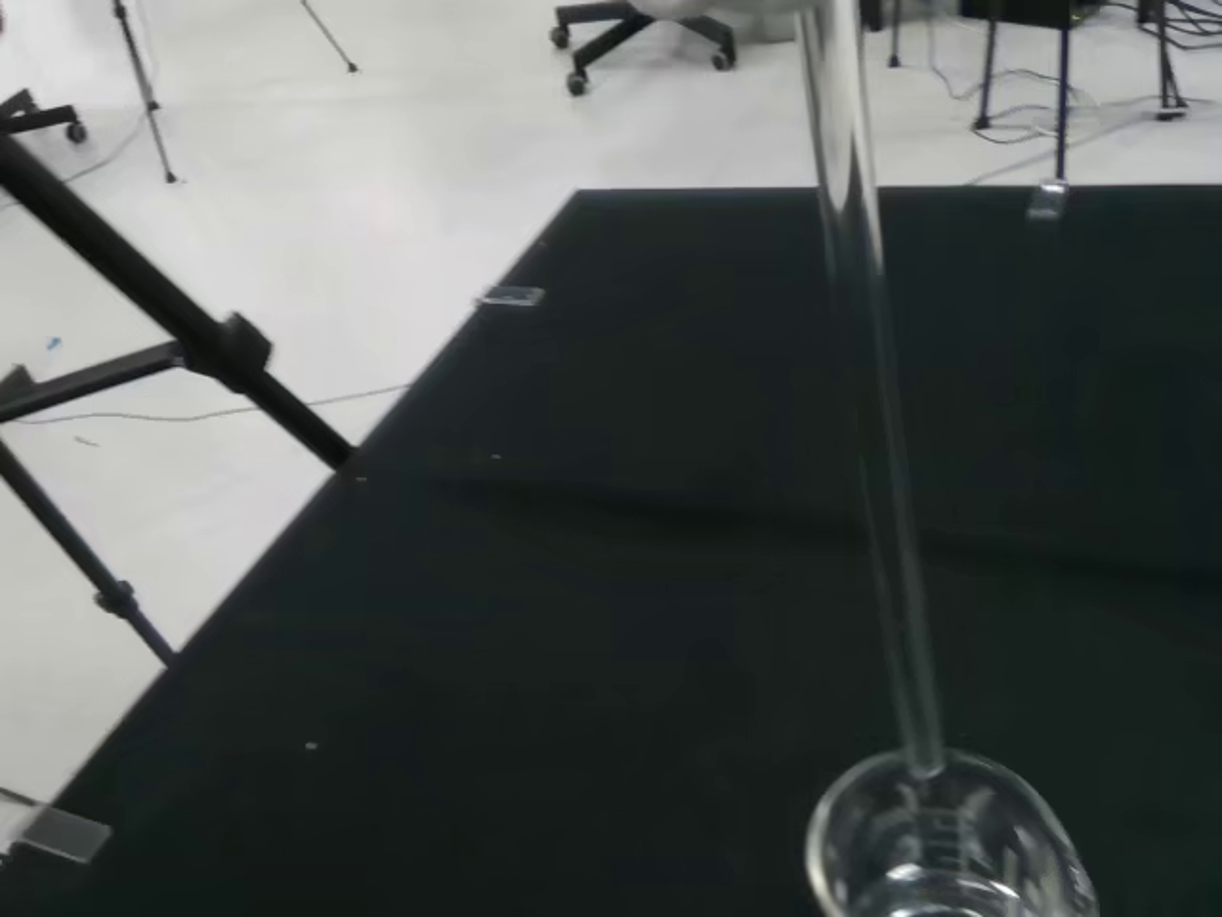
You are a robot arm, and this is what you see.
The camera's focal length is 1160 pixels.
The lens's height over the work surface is thirty-nine centimetres.
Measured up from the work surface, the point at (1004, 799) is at nine centimetres.
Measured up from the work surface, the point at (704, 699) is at zero centimetres.
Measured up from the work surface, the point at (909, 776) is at nine centimetres.
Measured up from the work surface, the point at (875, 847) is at six centimetres.
